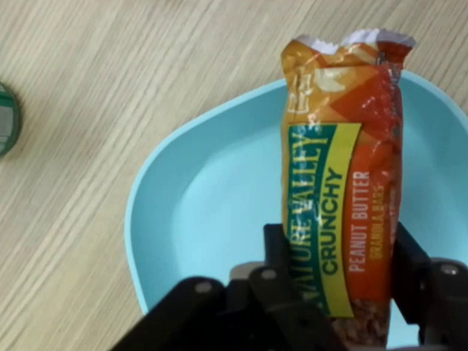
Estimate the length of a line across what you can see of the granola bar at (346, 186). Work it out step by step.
Real span ≈ 3.8 cm
Edges: (282, 180), (400, 191)
Apparent span = √((400 - 282)² + (191 - 180)²) = 119 px
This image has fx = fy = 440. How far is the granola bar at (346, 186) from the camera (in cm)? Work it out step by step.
Distance = focal length · real span / apparent span = 440 · 3.8 / 119 = 14.1 cm
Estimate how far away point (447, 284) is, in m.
0.114
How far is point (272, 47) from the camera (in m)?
0.244
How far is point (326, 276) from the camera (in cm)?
14.3
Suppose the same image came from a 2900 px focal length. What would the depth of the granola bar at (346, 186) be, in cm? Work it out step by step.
Distance = focal length · real span / apparent span = 2900 · 3.8 / 119 = 92.6 cm
